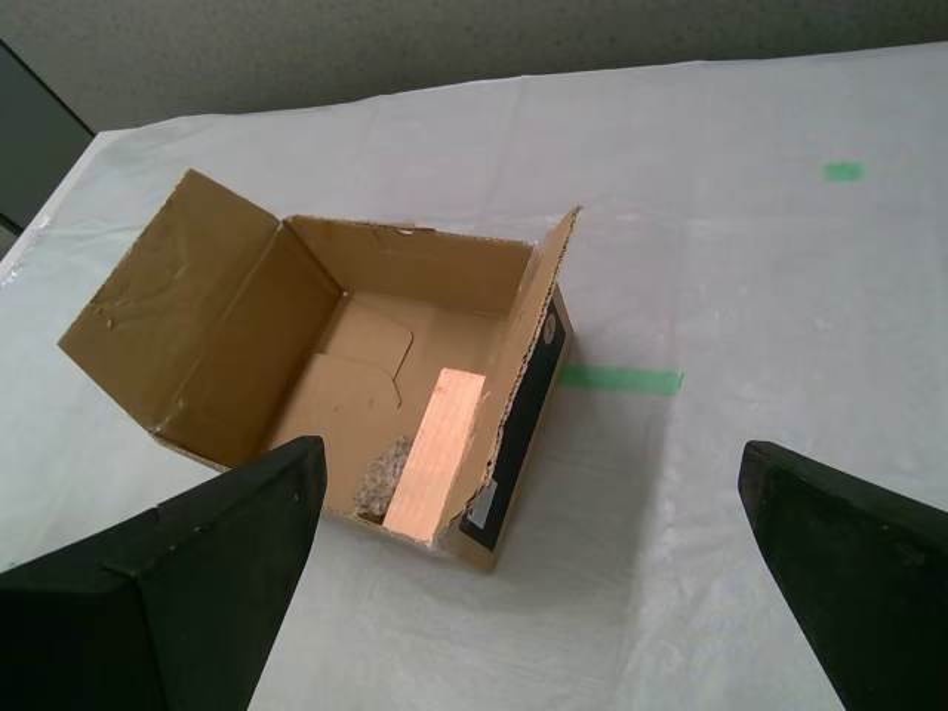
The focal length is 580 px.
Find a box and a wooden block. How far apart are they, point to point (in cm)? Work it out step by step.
Box: at (245, 332), depth ≈ 45.6 cm
Wooden block: at (436, 452), depth ≈ 39.5 cm
Gap across the image ≈ 17.9 cm
Depth gap = 45.6 - 39.5 = 6.1 cm
Total distance = √(gap across the image² + depth gap²) = √(17.9² + 6.1²) = 18.9 cm
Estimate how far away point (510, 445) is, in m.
0.38
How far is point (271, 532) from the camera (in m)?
0.08
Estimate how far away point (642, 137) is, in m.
0.55
